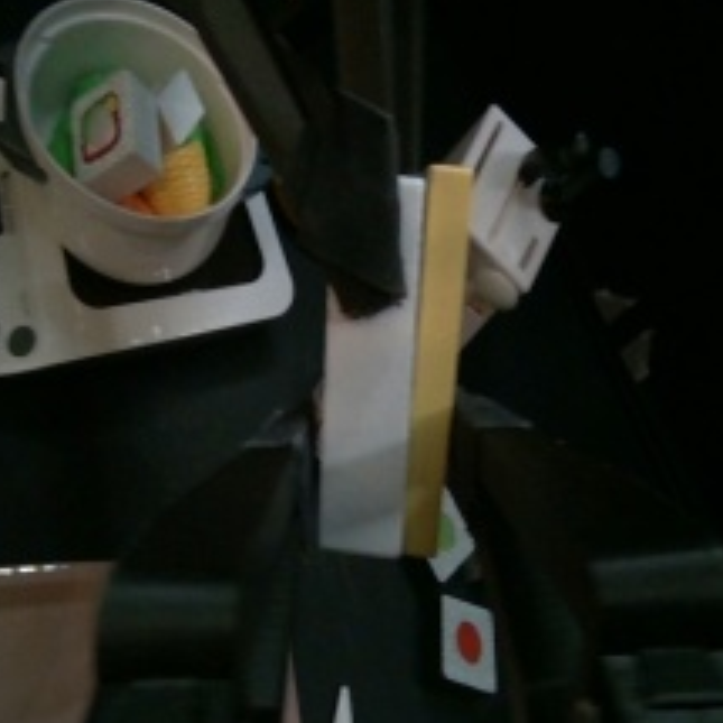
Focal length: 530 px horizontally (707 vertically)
The camera is separated from pixel column 28, row 469 by 258 mm.
The range from the camera to pixel column 109, row 233 is 255 mm.
In this photo, of pixel column 549, row 411 and pixel column 42, row 617, the one closer to the camera is pixel column 42, row 617.
Measured from the camera, the farther of pixel column 603, row 334 and pixel column 314, row 654 is pixel column 603, row 334.
The distance separating pixel column 1, row 223 and pixel column 314, row 654 is roughly 239 mm.
